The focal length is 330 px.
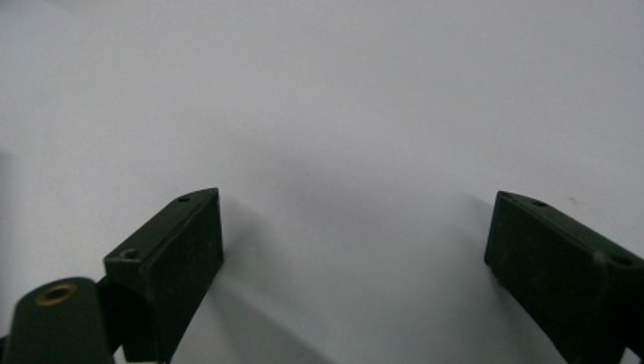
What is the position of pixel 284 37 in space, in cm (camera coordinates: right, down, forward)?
(-1.7, -6.5, 14.9)

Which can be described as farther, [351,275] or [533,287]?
[351,275]

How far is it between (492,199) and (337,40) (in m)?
0.093

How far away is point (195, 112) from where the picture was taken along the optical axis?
0.416ft

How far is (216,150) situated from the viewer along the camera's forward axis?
4.66 inches

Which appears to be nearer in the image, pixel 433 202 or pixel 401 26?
pixel 433 202

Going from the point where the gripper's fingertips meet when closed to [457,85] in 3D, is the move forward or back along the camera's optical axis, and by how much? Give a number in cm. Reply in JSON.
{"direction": "forward", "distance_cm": 2.2}

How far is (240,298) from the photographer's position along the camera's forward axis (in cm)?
9.4

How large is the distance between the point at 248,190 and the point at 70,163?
0.065 metres

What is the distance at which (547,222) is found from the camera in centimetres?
6.7

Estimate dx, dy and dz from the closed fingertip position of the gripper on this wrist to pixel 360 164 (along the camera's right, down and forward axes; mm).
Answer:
(5, -13, 3)

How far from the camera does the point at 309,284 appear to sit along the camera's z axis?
9.6 centimetres

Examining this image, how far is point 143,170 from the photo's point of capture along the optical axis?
0.375ft

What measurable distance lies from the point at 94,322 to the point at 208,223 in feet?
0.106

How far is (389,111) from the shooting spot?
127 millimetres

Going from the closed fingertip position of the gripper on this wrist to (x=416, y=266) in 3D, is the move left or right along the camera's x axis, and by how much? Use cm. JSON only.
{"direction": "right", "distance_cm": 2.0}

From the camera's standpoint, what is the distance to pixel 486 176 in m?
0.114

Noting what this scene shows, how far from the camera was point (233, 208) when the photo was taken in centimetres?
10.8

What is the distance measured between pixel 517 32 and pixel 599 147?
0.215 ft

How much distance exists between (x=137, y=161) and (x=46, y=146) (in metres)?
0.036

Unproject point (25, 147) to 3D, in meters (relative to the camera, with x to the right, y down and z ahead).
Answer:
(-0.108, -0.012, 0.119)

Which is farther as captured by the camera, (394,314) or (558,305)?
(394,314)

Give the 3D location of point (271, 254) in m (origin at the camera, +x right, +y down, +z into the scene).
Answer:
(-0.015, 0.022, 0.100)

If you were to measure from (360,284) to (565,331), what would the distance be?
4.9 cm

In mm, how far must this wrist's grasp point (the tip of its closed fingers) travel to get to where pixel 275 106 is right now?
47

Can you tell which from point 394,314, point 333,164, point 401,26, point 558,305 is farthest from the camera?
point 401,26

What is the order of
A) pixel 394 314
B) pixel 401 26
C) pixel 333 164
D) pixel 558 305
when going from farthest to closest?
pixel 401 26 > pixel 333 164 > pixel 394 314 > pixel 558 305
